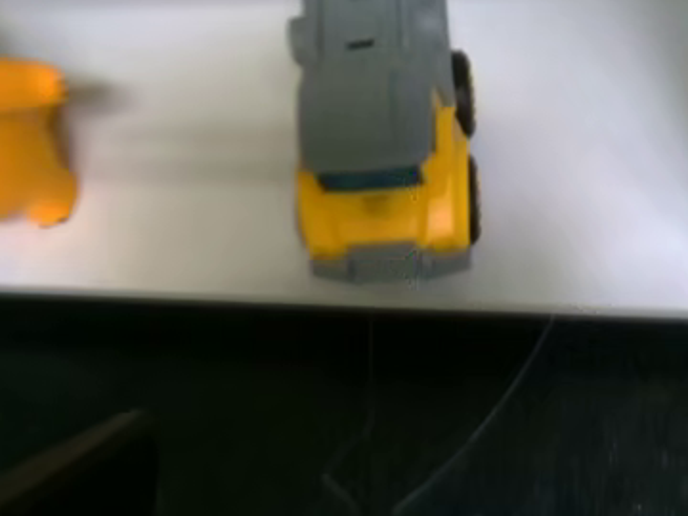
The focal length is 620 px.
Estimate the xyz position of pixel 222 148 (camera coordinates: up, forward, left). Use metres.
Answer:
(0.045, 0.263, 0.049)

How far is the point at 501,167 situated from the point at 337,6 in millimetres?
88

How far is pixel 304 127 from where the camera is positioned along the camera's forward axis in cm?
18.1

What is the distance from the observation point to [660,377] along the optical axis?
27.9 centimetres

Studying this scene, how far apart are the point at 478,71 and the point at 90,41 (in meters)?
0.177

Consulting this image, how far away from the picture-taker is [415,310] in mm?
227

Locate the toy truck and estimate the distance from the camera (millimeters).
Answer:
(379, 115), 176 millimeters

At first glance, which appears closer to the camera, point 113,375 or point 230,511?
point 230,511

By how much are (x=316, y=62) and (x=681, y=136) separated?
0.462 ft

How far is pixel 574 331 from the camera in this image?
0.296m

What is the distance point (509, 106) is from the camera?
24.1 centimetres

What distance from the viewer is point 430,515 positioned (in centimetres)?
28.4

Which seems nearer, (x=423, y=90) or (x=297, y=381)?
(x=423, y=90)

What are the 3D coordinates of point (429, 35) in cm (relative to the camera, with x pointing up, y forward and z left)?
(6.6, 18.3, -2.6)

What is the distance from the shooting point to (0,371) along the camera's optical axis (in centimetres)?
36.1

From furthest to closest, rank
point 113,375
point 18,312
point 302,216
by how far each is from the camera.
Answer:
point 18,312 > point 113,375 > point 302,216

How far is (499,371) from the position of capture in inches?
11.75

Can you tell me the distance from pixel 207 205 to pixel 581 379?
0.622 feet
